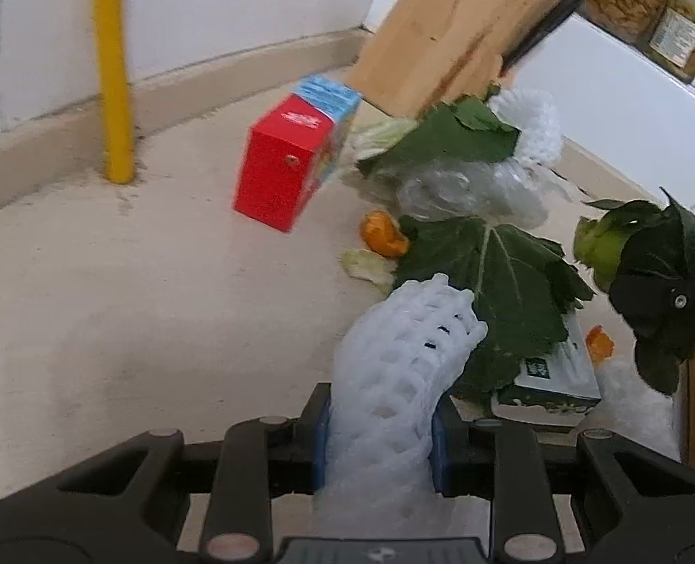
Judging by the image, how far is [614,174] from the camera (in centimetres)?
50.7

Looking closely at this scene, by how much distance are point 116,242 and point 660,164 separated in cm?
54.5

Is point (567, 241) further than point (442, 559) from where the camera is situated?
Yes

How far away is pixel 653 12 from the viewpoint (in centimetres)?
43.6

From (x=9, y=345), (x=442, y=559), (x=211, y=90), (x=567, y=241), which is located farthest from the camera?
(x=567, y=241)

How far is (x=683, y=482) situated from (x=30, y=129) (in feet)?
1.129

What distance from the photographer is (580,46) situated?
0.470m

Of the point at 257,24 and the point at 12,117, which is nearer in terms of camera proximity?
the point at 12,117

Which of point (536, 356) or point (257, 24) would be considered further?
point (257, 24)

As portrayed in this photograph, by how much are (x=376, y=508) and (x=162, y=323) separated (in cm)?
18.5

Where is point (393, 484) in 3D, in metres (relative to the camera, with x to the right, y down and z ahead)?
(0.009, 0.043, 0.101)

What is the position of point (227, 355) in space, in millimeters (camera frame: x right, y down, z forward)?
(-61, 38, 250)

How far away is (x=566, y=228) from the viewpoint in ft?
1.499

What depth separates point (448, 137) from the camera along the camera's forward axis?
33.8 cm

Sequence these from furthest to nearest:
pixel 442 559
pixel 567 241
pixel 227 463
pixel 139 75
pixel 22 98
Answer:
pixel 567 241
pixel 139 75
pixel 22 98
pixel 227 463
pixel 442 559

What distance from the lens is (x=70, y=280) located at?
24.7cm

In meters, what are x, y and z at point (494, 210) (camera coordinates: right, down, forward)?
(0.105, -0.051, 0.348)

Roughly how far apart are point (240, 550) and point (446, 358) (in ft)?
0.267

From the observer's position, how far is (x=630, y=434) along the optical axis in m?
0.286

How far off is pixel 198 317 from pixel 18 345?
0.099 meters

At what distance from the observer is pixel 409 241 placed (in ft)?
1.103

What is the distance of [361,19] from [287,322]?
451 mm

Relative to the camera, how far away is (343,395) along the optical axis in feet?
0.393
